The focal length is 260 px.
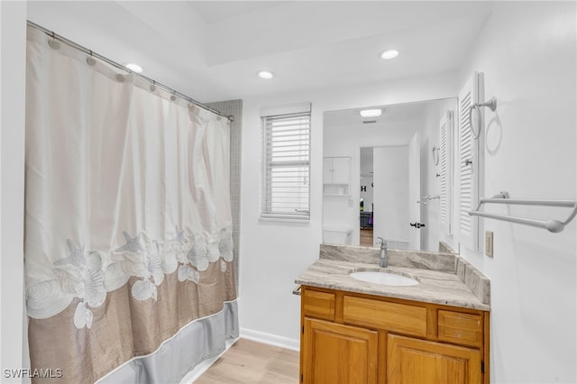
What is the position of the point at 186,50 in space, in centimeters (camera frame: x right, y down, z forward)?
(-65, -90, 167)

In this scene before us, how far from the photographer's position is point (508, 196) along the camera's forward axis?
1073 mm

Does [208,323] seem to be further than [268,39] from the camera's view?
Yes

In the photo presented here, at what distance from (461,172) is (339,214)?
89 cm

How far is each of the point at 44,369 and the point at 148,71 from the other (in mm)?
1808

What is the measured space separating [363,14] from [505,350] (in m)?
1.76

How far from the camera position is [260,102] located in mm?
2367

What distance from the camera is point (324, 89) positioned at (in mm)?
2164

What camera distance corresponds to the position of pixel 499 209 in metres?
1.15

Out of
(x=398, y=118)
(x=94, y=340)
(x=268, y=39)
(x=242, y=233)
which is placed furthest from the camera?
(x=242, y=233)

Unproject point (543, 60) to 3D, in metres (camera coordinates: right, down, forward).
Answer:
(0.82, -0.42, 0.84)

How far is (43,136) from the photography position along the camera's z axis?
108 centimetres

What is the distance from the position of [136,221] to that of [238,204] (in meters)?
1.03

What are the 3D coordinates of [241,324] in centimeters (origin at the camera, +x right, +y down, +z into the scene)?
(-44, 124, 245)

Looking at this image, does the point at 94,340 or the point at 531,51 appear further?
the point at 94,340

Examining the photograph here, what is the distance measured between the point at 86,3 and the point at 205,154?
108cm

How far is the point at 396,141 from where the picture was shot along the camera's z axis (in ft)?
6.57

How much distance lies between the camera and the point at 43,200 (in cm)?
107

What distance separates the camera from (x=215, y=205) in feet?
7.14

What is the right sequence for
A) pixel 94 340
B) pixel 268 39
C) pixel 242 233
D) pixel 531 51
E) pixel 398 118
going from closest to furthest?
pixel 531 51 → pixel 94 340 → pixel 268 39 → pixel 398 118 → pixel 242 233

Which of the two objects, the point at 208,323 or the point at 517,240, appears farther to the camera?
the point at 208,323

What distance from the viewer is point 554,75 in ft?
2.58

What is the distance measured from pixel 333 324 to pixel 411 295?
1.55 feet
